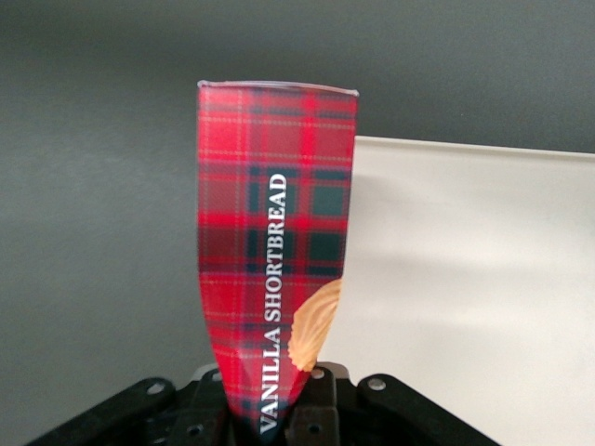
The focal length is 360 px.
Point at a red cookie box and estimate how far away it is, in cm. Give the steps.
Position in the image: (274, 251)
Endpoints: (198, 261), (343, 265)
Apparent span = sqrt((343 - 198)^2 + (265 - 261)^2) = 145 px
Physical span: about 4.0 cm
Depth = focal length * physical span / apparent span = 360 * 4.0 / 145 = 9.9 cm
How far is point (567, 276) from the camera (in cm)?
30.8
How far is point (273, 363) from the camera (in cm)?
10.1
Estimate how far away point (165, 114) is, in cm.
27.8
